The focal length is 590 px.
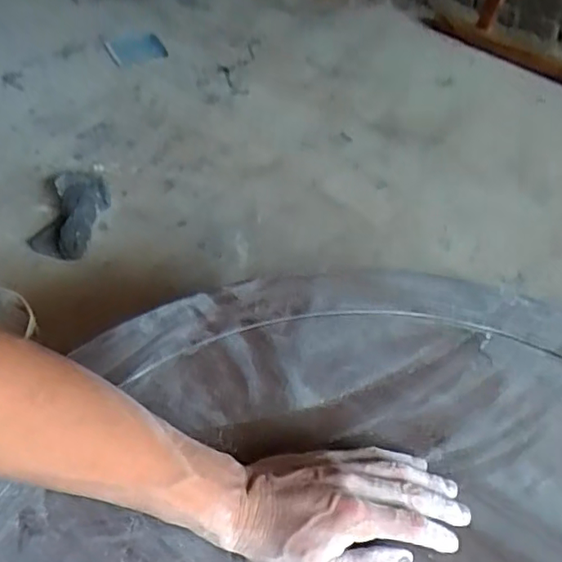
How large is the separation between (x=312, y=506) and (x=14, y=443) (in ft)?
0.633

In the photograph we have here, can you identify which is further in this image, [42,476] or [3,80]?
[3,80]

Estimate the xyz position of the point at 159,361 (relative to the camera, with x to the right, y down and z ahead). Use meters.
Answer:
(-0.109, 0.072, 0.531)

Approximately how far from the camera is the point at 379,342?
1.800ft

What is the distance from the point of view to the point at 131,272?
0.896 m

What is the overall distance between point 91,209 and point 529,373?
73.2 centimetres

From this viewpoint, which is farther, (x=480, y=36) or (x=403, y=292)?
(x=480, y=36)

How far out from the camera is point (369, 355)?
53.6 centimetres

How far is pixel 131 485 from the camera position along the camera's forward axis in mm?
340

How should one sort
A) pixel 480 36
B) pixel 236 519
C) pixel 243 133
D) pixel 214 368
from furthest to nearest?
pixel 480 36 → pixel 243 133 → pixel 214 368 → pixel 236 519

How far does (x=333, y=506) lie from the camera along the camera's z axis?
0.386 m

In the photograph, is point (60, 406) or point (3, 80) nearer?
point (60, 406)

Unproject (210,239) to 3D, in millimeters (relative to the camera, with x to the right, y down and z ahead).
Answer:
(-116, -67, 969)

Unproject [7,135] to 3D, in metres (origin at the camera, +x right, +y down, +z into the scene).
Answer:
(-0.518, -0.276, 1.123)

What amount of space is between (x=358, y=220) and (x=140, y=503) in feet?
2.640

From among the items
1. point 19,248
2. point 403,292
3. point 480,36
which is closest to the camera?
point 403,292

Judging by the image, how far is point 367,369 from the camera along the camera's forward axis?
526mm

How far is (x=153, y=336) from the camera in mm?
546

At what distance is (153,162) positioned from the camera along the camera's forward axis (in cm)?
113.2

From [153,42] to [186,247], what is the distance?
26.66 inches

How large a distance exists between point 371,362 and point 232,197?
0.593 metres

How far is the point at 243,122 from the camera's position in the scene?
3.994 feet

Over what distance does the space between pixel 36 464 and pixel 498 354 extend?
39.9cm
